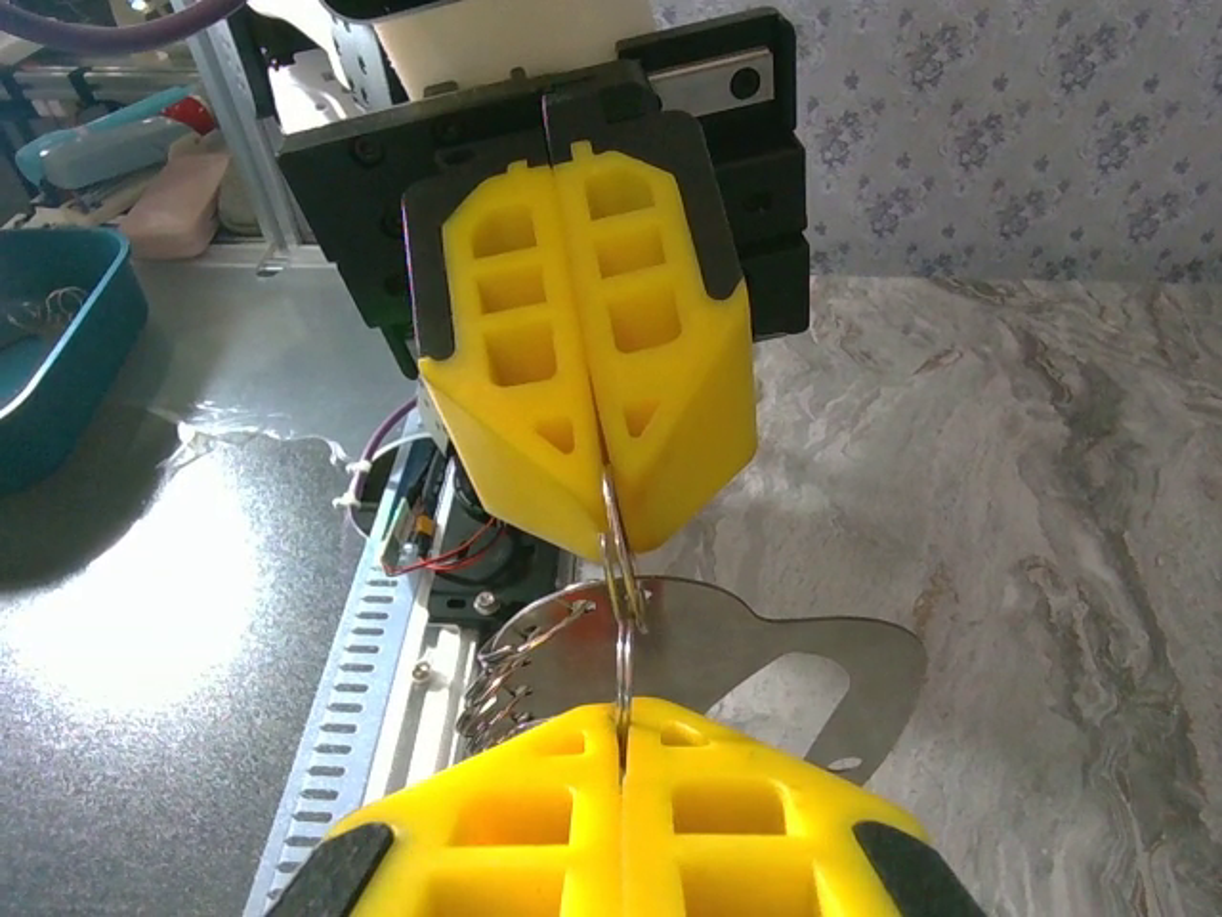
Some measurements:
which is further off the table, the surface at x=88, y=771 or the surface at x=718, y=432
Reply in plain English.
The surface at x=718, y=432 is higher.
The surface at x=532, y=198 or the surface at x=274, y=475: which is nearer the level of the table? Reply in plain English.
The surface at x=274, y=475 is lower.
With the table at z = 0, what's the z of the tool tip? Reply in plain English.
The tips are 276 mm up.
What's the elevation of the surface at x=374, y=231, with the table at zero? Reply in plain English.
Its height is 291 mm.
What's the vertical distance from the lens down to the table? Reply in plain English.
It's 369 mm up.
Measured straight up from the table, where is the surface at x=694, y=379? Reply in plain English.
Its height is 300 mm.
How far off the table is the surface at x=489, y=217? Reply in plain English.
Its height is 307 mm.
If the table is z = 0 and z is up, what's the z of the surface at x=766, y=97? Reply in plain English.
Its height is 308 mm.
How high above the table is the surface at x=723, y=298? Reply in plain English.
It's 305 mm up.
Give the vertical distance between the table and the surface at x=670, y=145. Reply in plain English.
Its height is 314 mm.
